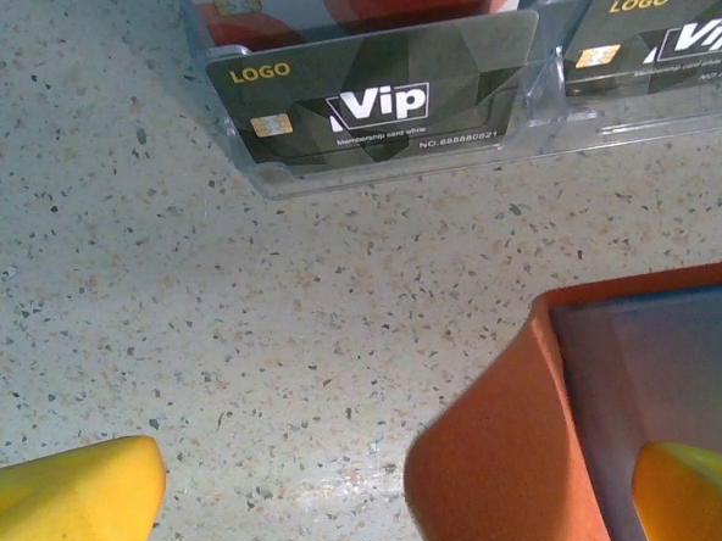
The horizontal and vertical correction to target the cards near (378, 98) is 0.6 centimeters to the left and 6.0 centimeters up.
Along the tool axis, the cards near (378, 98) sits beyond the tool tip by 8.0 centimeters.
